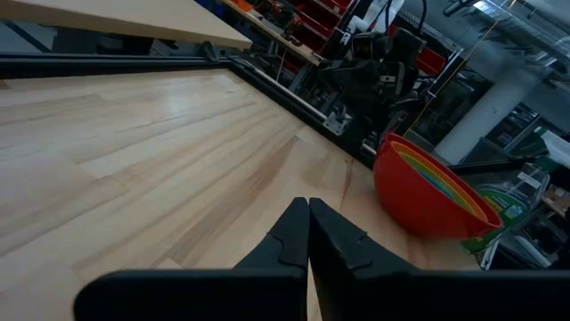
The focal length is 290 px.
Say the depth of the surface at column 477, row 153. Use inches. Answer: Maybe 74.4 inches.
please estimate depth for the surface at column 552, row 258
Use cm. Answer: Around 73.6 centimeters.
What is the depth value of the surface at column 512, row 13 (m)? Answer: About 4.289 meters from the camera.
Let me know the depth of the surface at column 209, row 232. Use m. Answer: Looks like 0.284 meters.
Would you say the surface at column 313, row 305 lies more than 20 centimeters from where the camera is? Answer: Yes
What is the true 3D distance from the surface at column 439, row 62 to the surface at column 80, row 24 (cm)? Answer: ~450.6 centimeters
